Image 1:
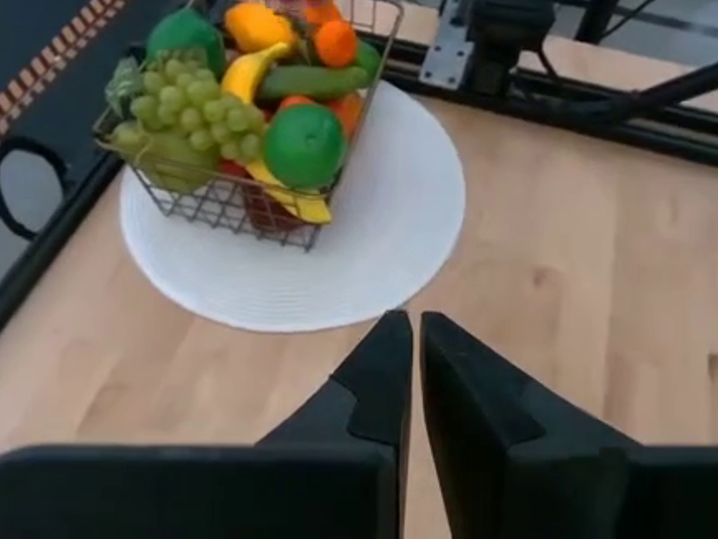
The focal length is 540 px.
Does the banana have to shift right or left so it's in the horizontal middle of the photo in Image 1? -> Right
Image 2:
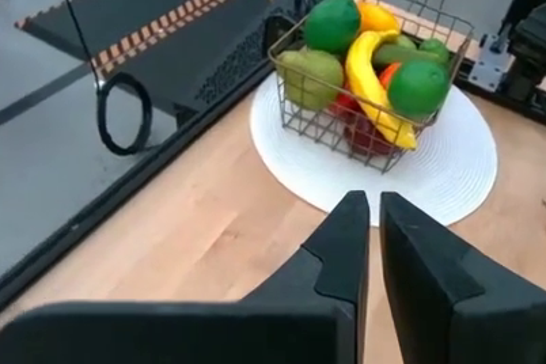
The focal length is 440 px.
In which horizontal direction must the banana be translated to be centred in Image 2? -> Left
